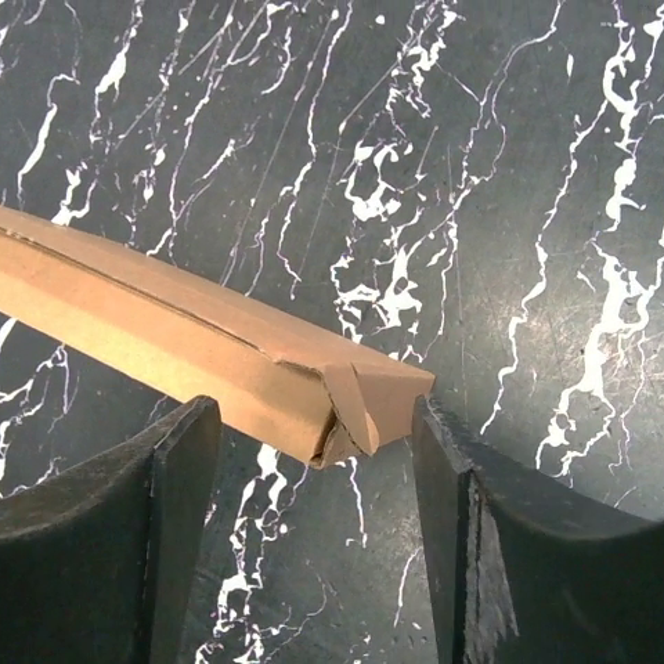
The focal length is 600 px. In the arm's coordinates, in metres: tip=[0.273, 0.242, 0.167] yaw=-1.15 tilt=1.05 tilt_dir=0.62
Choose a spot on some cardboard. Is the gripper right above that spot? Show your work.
Cardboard: at (310, 390)
Spot straight below the gripper: (336, 410)
Error right in the picture ≈ -0.008 m
Error up in the picture ≈ 0.006 m
Picture right, in the arm's axes = (cos(yaw), sin(yaw)) = (cos(-1.15), sin(-1.15)) = (0.408, -0.913)
Picture up, in the arm's axes = (-sin(yaw), cos(yaw)) = (0.913, 0.408)
Move = error right × picture right + error up × picture up = -0.008 × (0.408, -0.913) + 0.006 × (0.913, 0.408) = (0.002, 0.010) m
Goal = tip + move = (0.273, 0.242) + (0.002, 0.010) = (0.275, 0.252) m
Length of the move = √(0.002² + 0.010²) = 0.010 m
Lined up (within 0.02 m)? 0.010 < 0.02, so yes
